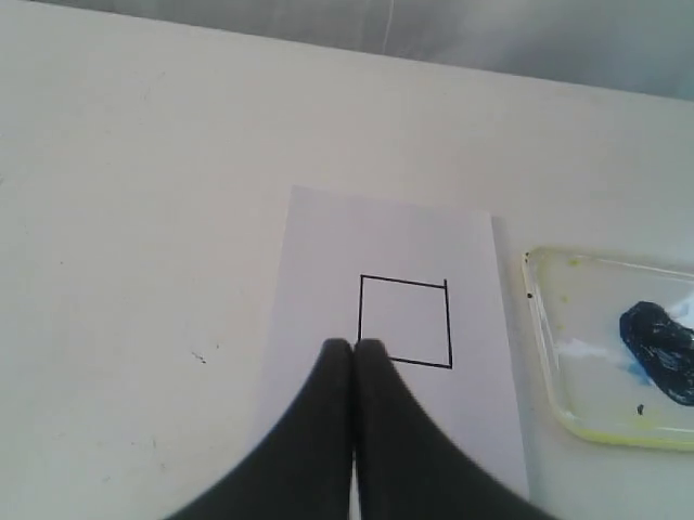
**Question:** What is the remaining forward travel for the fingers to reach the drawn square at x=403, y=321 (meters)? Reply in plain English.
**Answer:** The axial distance from the jaws to the drawn square at x=403, y=321 is 0.317 meters.

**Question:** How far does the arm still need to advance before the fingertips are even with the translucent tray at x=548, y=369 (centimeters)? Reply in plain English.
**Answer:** The translucent tray at x=548, y=369 lies ahead of the gripper tips, along the gripper axis, by 29.6 centimeters.

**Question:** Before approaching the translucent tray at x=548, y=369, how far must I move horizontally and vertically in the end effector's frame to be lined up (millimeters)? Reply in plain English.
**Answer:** Aligning the claw with the translucent tray at x=548, y=369 in the end effector's frame takes 175 millimeters to the right and 201 millimeters down.

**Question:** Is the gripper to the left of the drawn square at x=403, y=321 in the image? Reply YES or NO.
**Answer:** YES.

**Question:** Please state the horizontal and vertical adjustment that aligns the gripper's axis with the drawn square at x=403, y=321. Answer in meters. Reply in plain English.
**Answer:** The alignment correction needed for the drawn square at x=403, y=321 in the gripper's own frame is 0.051 meters to the right and 0.166 meters down.

